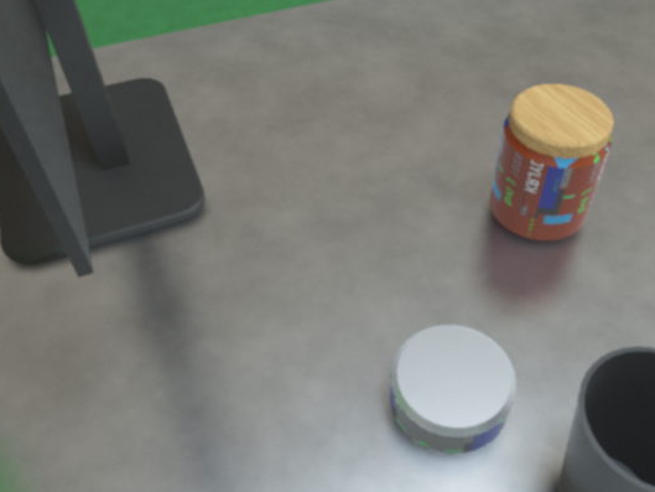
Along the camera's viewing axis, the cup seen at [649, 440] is 399 mm out.
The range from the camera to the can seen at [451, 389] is 436 mm.
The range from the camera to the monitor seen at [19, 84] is 322 mm.
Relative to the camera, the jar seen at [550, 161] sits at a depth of 495 mm.
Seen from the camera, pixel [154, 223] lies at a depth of 587 mm.
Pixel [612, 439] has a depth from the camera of 417 mm.
